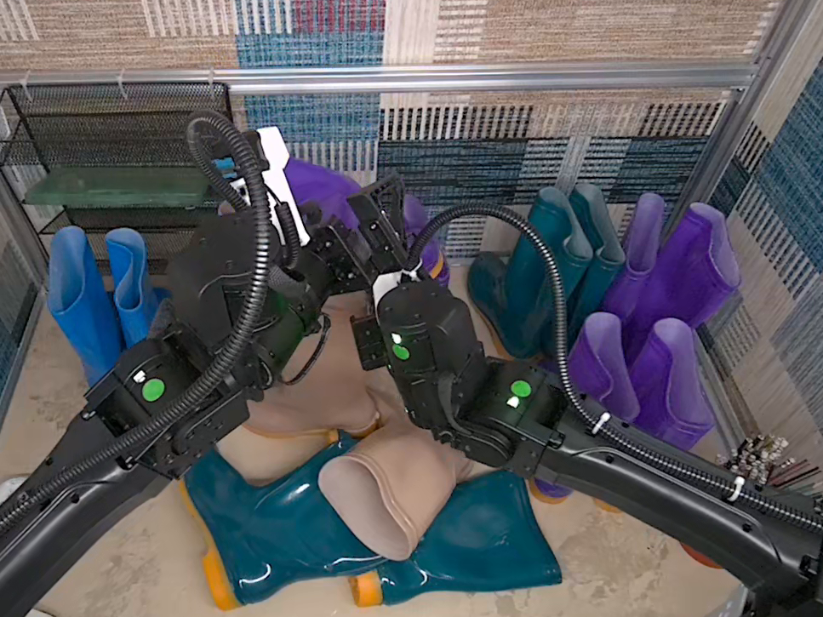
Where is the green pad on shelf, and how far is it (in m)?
(58, 186), 0.997 m
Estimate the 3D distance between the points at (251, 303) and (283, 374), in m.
0.125
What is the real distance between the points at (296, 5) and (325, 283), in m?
0.550
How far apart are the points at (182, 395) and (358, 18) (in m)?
0.700
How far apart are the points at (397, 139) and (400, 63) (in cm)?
13.5
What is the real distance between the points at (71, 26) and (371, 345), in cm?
65.4
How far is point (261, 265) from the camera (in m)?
0.333
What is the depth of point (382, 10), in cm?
90.0
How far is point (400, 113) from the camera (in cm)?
103.5
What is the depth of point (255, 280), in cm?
33.4
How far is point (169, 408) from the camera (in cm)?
40.7
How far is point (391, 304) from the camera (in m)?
0.516
